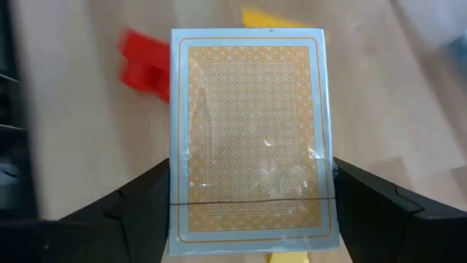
How far are the gripper fingertips from the card pack (m)? Round it. -> 0.03m
